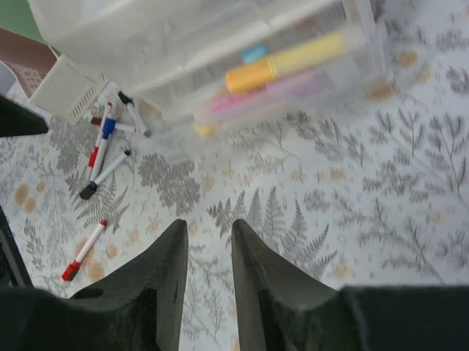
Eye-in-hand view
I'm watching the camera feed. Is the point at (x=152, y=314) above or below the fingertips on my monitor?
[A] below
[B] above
A
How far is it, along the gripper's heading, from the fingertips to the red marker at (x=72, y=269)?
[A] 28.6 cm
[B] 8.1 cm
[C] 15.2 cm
C
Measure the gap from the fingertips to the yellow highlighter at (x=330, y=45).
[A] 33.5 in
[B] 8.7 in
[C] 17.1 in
B
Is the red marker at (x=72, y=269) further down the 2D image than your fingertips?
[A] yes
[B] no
A
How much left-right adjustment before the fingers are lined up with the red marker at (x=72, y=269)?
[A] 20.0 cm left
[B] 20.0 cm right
A
